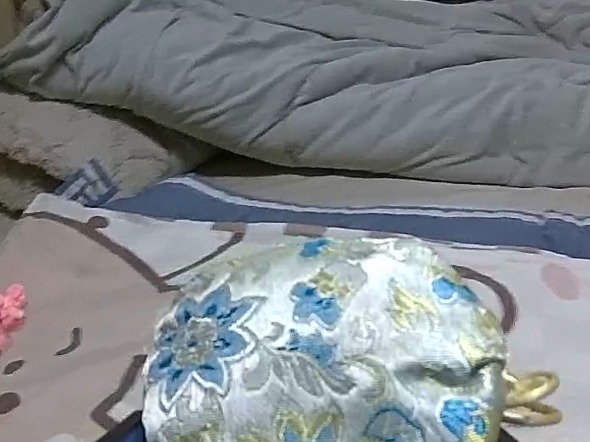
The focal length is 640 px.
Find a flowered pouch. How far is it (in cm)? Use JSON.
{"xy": [324, 404], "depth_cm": 10.5}
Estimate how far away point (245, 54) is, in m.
0.769
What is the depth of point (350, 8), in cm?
87.0
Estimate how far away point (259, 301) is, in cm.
11.7
